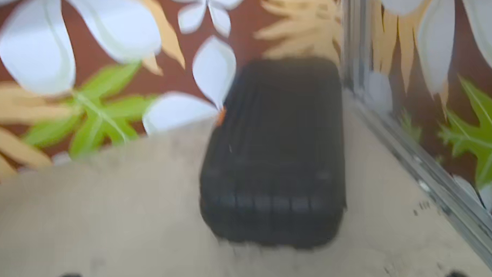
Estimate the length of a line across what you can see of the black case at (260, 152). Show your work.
True size ≈ 14.1 cm
Opposite edges: (205, 152), (344, 152)
Size in the image = 344 − 205 = 139 px
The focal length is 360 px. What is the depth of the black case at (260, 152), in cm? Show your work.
Distance from the camera = focal length × true size ÷ size in the image = 360 × 14.1 ÷ 139 = 36.5 cm
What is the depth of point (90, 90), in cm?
48.8
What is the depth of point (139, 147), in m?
0.504
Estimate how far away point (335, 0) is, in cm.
53.8
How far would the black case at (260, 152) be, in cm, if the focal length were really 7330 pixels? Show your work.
Distance from the camera = focal length × true size ÷ size in the image = 7330 × 14.1 ÷ 139 = 743.5 cm
